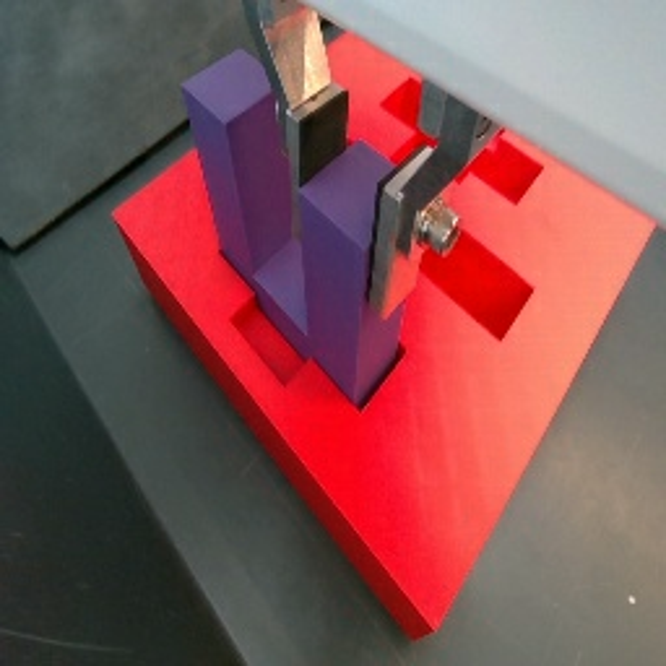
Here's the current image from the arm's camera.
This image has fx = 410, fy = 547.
1. Along the viewing direction, how far away is pixel (50, 274)? Report lengths in centimeters. Number only.
28.8
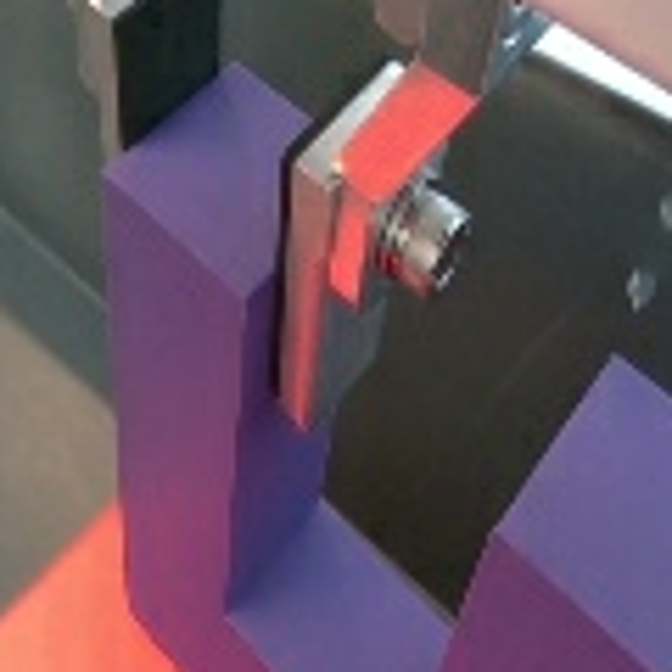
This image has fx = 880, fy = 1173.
2. Along the viewing direction, how far away is pixel (641, 534)? Report lengths in centimeters. Number only.
11.7
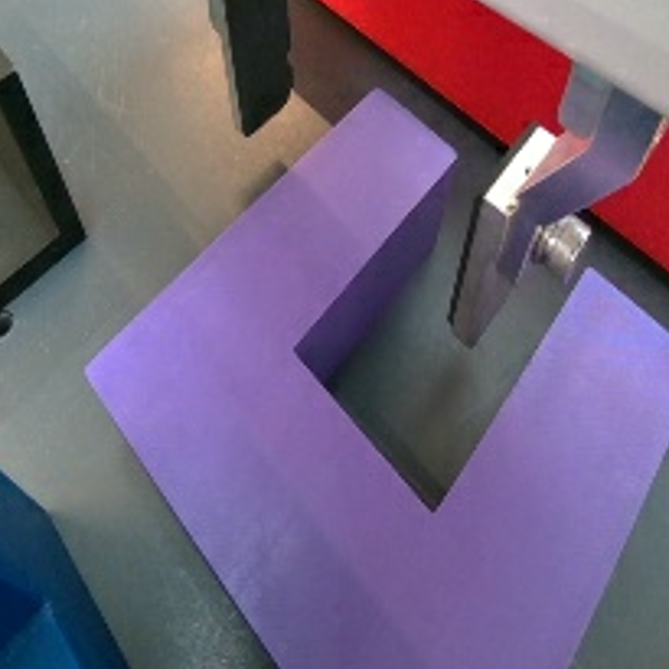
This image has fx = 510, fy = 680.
3. Along the viewing direction, how far away is pixel (651, 451)? Report lengths in centimeters. Number only.
10.9
